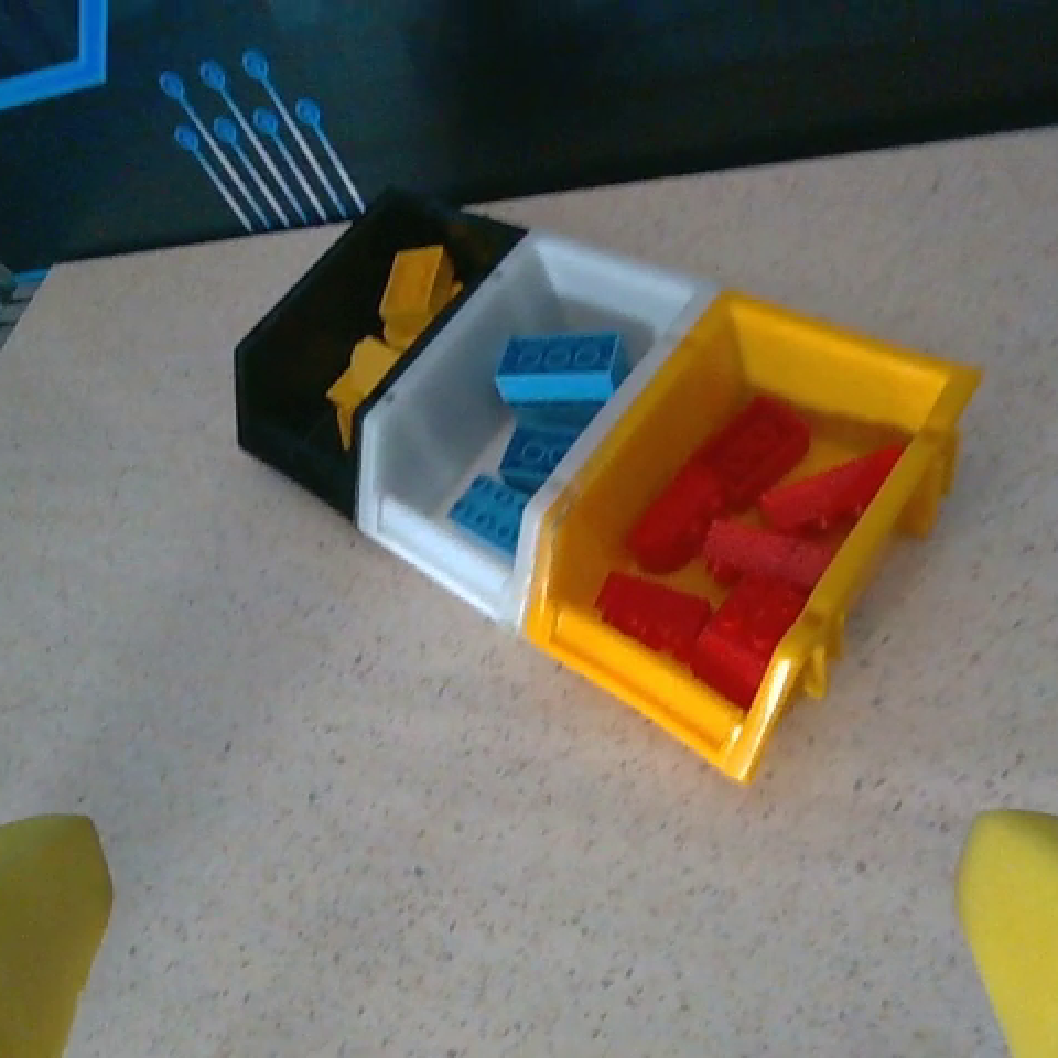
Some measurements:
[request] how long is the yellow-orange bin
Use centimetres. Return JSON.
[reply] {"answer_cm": 18.2}
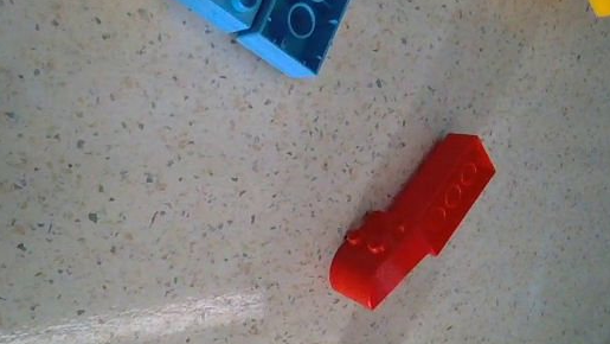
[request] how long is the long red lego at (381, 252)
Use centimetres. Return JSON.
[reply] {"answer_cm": 11.5}
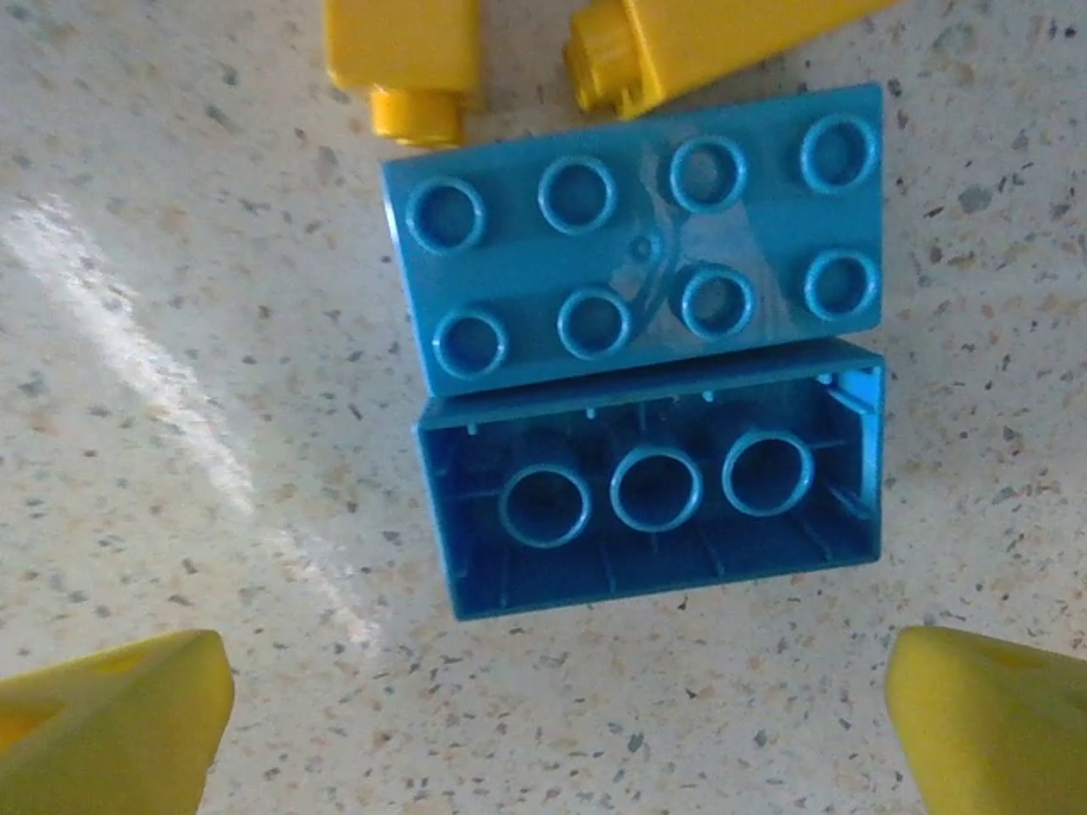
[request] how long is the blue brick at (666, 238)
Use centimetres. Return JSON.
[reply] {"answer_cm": 6.2}
